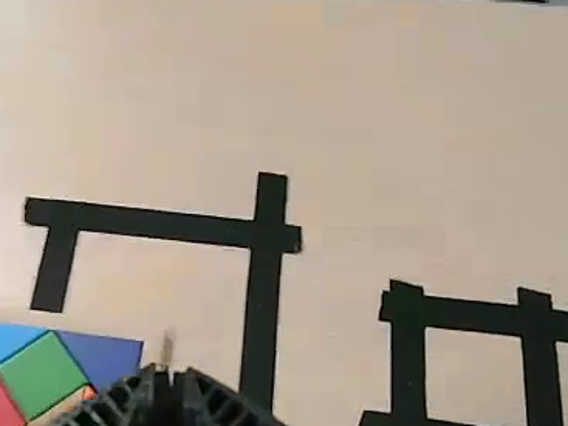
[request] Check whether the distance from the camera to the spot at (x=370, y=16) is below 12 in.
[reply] no
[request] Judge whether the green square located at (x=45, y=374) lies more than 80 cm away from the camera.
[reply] no
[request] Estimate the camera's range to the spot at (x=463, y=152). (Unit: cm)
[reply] 43.0 cm, roughly.
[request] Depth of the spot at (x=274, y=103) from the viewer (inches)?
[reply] 17.4 in, roughly.
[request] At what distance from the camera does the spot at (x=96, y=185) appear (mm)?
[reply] Around 408 mm.
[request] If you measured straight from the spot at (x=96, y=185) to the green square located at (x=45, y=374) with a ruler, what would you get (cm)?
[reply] Around 11.6 cm.
